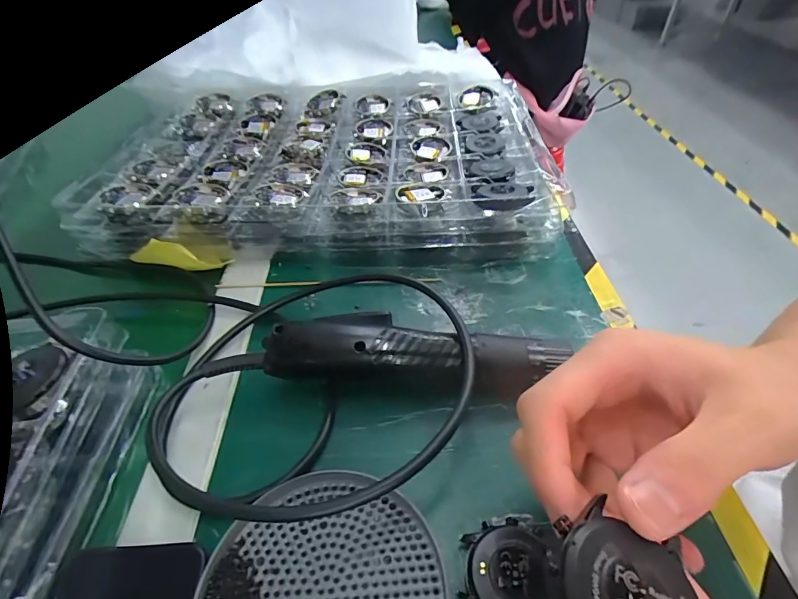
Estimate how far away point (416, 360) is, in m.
0.26
